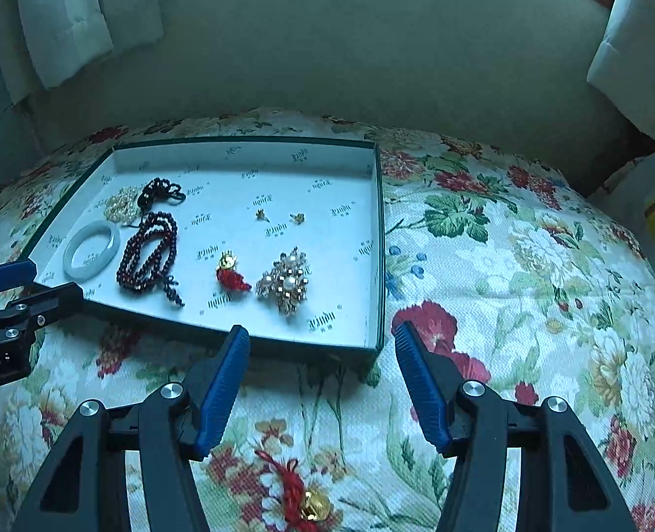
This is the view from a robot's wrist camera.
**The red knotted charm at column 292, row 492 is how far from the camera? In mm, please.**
About 121 millimeters from the camera.

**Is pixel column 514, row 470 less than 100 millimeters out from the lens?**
No

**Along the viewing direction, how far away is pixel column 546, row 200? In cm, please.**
32.3 centimeters from the camera.

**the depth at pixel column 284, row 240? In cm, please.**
Its depth is about 24.0 centimeters.

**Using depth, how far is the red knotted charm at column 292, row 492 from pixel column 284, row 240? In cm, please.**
Roughly 18.1 centimeters in a straight line.

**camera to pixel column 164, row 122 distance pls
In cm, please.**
The camera is 44.6 centimeters from pixel column 164, row 122.

